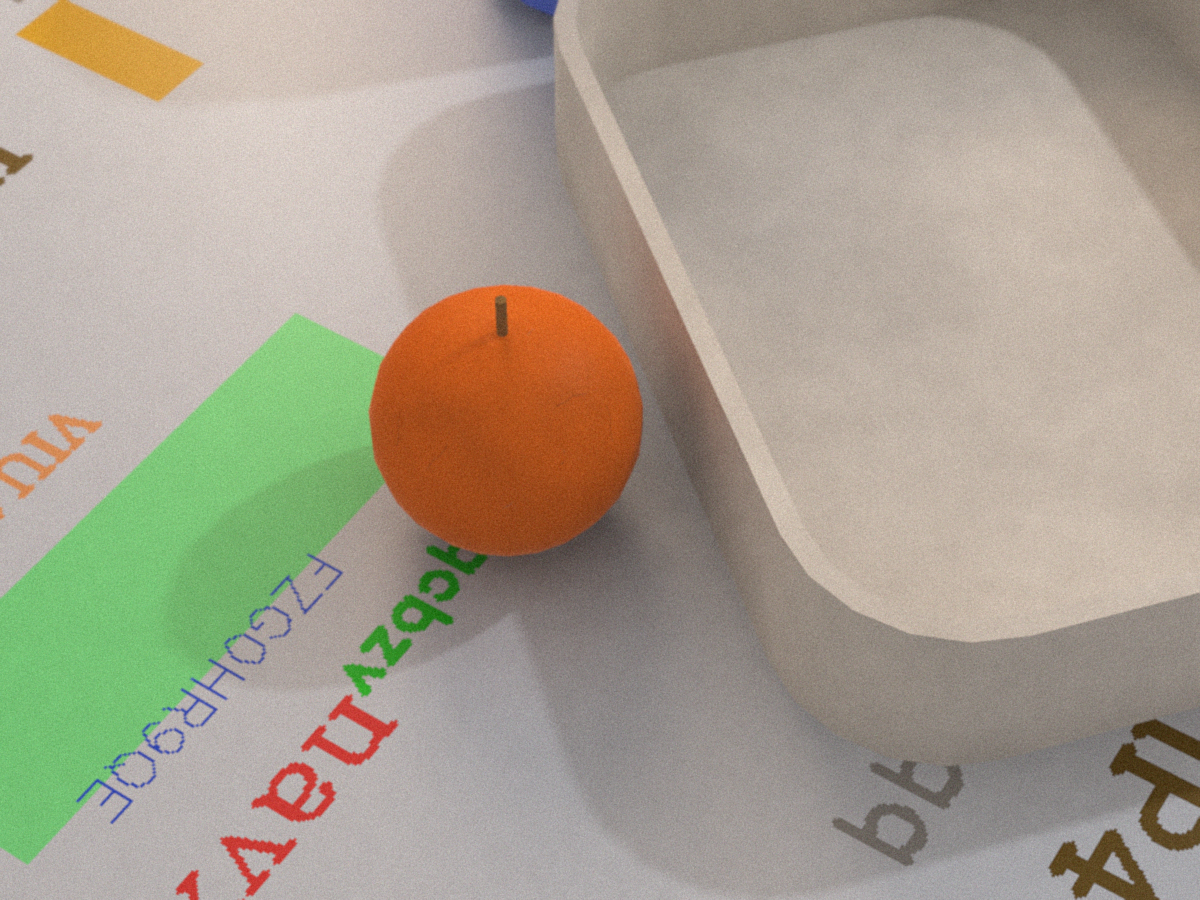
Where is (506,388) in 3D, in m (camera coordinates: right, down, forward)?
(-0.020, -0.013, 0.486)

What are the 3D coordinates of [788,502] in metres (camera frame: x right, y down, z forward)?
(0.039, 0.011, 0.478)

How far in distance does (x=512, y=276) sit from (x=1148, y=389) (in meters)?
0.161

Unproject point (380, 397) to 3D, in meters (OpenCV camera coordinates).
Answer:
(-0.048, -0.012, 0.502)

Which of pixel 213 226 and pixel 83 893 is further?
pixel 213 226

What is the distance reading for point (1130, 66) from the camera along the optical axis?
63.4 centimetres

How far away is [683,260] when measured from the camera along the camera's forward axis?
0.584m

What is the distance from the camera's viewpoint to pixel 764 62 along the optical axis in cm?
63.5

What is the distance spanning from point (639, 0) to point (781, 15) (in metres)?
0.045

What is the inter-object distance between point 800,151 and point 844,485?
116mm

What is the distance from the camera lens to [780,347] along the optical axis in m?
0.564

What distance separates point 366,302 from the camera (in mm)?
579

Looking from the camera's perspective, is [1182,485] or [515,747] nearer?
[515,747]

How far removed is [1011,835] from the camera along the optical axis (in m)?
0.478

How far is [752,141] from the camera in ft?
2.014

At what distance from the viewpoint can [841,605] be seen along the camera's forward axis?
1.516ft

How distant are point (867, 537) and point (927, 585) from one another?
0.061 ft

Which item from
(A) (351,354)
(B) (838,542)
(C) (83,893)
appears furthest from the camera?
(A) (351,354)

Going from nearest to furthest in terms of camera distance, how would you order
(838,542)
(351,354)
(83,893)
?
1. (83,893)
2. (838,542)
3. (351,354)

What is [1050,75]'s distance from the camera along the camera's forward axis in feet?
2.072

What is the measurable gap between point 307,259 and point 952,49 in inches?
7.52

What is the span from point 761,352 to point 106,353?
0.532 feet
